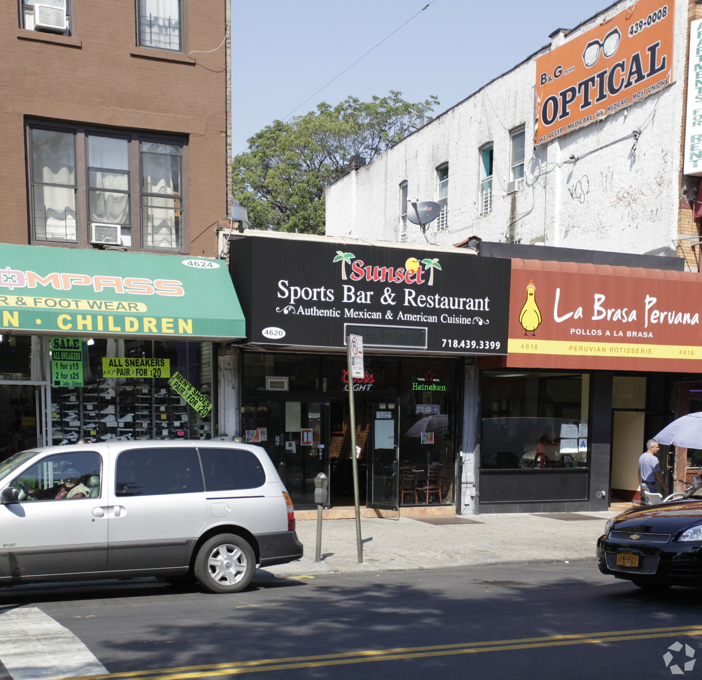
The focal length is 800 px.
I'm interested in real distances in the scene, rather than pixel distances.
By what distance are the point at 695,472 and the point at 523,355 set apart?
5551mm

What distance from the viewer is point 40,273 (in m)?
12.4

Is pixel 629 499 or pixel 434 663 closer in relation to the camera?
pixel 434 663

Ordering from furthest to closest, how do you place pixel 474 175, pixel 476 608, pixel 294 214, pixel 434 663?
pixel 294 214 → pixel 474 175 → pixel 476 608 → pixel 434 663

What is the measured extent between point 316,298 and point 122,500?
6.36m

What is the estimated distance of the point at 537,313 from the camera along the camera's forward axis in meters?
15.8

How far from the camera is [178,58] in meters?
14.5

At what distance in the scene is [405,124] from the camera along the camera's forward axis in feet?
139

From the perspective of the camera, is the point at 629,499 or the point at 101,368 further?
the point at 629,499

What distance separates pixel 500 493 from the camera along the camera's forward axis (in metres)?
16.3

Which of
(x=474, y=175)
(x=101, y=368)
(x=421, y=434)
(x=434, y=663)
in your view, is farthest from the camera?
(x=474, y=175)

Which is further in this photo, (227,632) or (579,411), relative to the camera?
(579,411)

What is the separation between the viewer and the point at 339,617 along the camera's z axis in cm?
757

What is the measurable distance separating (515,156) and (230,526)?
54.6 feet

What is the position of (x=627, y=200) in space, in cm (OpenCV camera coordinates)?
(645, -326, 1869)

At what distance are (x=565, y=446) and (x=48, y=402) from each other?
10.3 metres

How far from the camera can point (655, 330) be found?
16609 millimetres

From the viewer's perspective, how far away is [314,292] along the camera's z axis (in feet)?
45.9

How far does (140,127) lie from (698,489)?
1071cm

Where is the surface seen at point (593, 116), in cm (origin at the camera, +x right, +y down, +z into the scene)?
(596, -549, 1964)

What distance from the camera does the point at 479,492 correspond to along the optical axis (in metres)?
16.1

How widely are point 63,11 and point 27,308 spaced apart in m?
5.49

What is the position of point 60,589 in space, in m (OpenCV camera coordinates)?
(-3.31, 2.86, 9.13)
